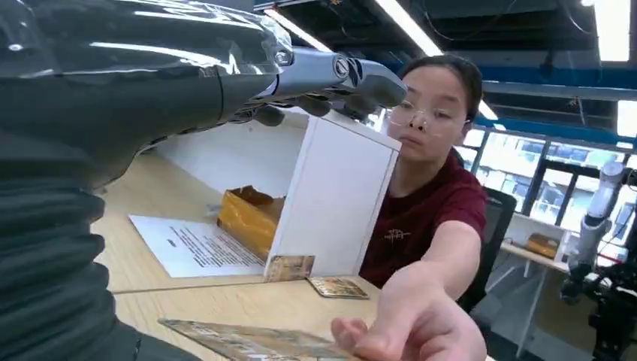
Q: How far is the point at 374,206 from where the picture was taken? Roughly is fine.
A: 53 centimeters
